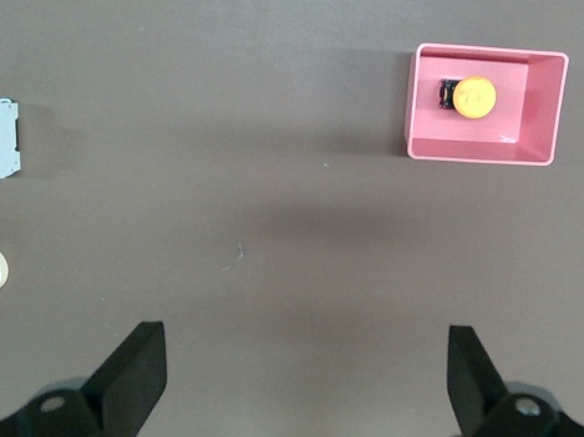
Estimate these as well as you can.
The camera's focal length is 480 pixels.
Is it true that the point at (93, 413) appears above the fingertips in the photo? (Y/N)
N.
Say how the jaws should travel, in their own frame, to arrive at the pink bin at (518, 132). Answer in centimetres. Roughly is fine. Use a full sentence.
The TCP reaches the pink bin at (518, 132) after a tool-frame translation of 21 cm right, 5 cm up and 38 cm forward.
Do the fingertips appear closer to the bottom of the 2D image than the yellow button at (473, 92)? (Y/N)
Y.
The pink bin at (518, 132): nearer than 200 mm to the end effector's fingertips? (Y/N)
N.
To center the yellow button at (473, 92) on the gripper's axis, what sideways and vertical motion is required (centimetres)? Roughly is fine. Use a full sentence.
In the end effector's frame, pointing the fingers straight at the yellow button at (473, 92) calls for a shift of 13 cm right and 9 cm up.
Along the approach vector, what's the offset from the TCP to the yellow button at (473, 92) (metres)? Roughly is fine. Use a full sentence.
The fingertips would draw level with the yellow button at (473, 92) after a forward move of 0.28 m.
